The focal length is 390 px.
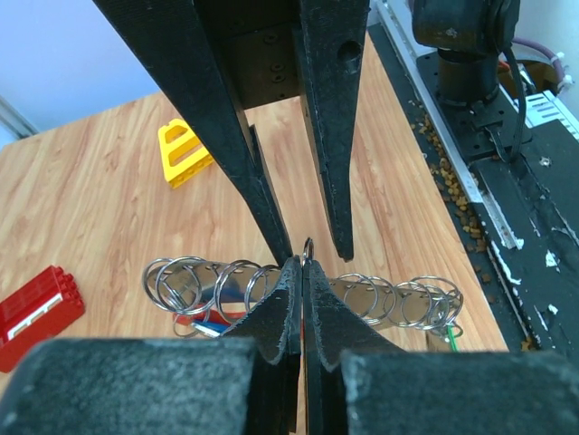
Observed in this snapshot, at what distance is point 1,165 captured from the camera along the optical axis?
2.375ft

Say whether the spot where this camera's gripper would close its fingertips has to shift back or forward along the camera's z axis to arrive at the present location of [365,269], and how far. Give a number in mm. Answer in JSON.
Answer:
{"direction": "forward", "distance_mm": 212}

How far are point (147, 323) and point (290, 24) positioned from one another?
35.3 cm

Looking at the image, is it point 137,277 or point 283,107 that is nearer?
point 137,277

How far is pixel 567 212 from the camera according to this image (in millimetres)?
326

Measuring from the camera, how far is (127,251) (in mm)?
479

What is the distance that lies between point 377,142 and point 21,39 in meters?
0.640

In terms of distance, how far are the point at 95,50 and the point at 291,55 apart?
0.693 m

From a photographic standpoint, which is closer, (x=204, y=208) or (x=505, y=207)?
(x=505, y=207)

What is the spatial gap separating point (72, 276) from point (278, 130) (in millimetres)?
311

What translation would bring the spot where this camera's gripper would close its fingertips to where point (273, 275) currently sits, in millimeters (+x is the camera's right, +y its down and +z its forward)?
(-12, 4, 6)

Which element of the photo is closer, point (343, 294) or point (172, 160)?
point (343, 294)

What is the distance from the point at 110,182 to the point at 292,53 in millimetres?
506

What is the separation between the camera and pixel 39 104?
779mm

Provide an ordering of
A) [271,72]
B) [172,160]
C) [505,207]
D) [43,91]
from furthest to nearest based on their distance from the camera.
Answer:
[43,91]
[172,160]
[505,207]
[271,72]

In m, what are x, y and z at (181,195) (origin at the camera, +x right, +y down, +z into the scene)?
(-0.139, -0.028, 0.511)

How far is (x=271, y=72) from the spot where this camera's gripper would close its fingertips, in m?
0.076

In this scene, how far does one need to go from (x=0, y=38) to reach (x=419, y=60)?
688mm

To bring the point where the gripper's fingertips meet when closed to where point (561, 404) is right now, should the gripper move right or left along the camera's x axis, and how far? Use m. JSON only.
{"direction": "right", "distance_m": 0.016}

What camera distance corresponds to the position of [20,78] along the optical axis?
73.6 centimetres

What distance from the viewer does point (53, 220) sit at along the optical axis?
0.567m

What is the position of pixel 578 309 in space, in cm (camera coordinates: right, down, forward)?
(21.9, 6.9, 28.2)

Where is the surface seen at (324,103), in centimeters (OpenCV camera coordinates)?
(1.1, -3.6, 12.4)

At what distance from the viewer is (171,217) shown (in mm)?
491

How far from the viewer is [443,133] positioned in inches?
17.10

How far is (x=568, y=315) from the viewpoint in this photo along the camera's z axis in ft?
0.926

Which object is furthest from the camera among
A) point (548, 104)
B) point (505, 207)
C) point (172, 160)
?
point (172, 160)
